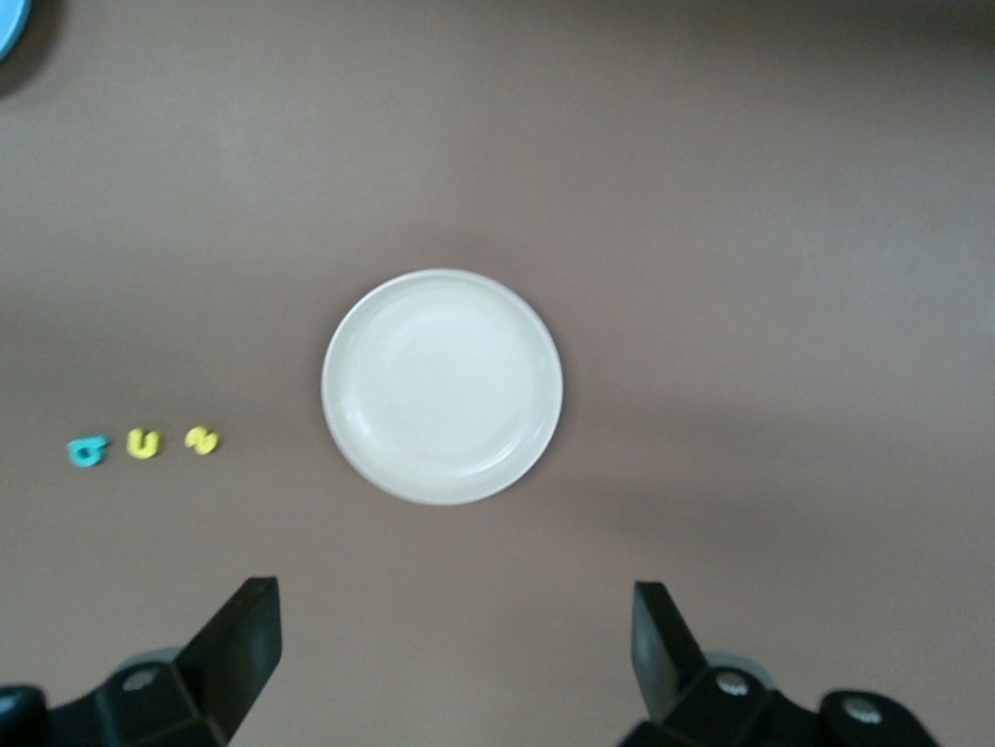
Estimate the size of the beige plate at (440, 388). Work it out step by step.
Real size ≈ 20.3 cm
Edges: (357, 471), (526, 303)
Size in the image = √((526 − 357)² + (471 − 303)²) = 238 px
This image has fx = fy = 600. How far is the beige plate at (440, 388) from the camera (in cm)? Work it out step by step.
Distance from the camera = focal length × real size ÷ size in the image = 600 × 20.3 ÷ 238 = 51.2 cm
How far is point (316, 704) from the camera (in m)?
0.586
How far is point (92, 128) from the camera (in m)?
0.490
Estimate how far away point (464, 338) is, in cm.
51.2
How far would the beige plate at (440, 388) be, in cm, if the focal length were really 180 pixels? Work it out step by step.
Distance from the camera = focal length × real size ÷ size in the image = 180 × 20.3 ÷ 238 = 15.4 cm
